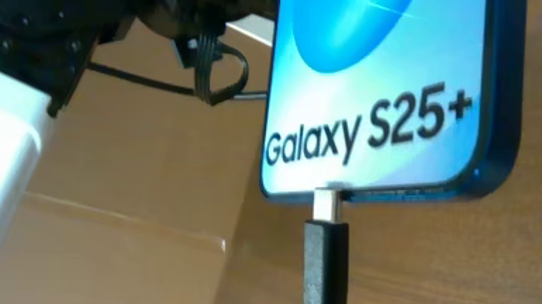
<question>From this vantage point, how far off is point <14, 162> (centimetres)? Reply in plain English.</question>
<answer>About 21.7 cm.</answer>
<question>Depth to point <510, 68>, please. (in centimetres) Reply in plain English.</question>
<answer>The camera is 6.5 cm from point <510, 68>.</answer>
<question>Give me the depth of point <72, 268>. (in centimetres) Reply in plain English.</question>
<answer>81.4 cm.</answer>
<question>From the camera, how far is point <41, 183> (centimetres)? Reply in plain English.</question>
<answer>Estimated at 81.1 cm.</answer>
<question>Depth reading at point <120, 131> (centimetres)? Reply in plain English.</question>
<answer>Approximately 85.6 cm.</answer>
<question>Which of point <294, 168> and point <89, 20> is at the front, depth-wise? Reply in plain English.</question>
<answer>point <294, 168></answer>
